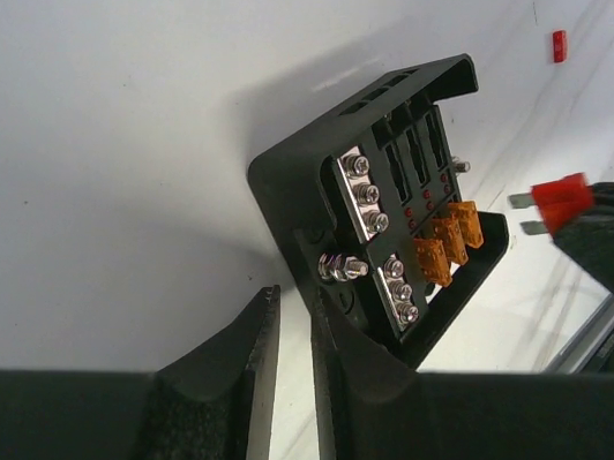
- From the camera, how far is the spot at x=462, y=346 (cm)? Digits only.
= 23.9
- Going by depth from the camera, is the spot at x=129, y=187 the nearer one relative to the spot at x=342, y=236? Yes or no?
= yes
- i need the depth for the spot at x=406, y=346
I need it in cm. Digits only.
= 15.6
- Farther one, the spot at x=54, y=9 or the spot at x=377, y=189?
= spot at x=377, y=189
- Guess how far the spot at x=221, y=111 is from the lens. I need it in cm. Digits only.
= 13.1
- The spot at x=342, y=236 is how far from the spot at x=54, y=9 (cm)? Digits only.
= 9.5
